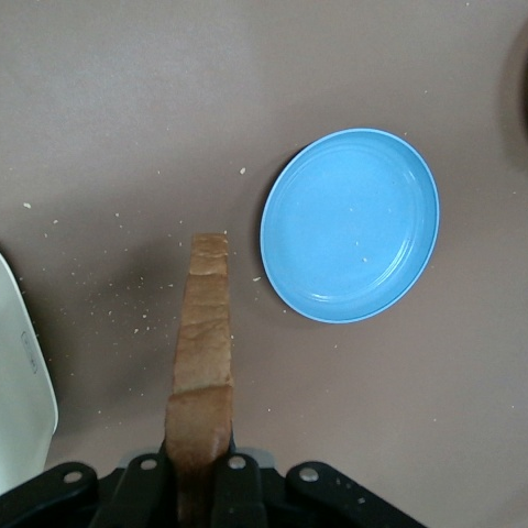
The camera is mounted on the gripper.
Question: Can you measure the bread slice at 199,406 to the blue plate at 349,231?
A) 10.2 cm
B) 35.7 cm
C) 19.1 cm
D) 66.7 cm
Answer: B) 35.7 cm

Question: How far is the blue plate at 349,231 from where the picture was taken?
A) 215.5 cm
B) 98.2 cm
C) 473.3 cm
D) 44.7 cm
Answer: D) 44.7 cm

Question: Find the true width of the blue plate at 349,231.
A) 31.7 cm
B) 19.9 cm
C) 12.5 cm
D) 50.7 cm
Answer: B) 19.9 cm

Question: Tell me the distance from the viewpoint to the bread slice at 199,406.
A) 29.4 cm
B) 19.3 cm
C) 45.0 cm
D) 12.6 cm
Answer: D) 12.6 cm

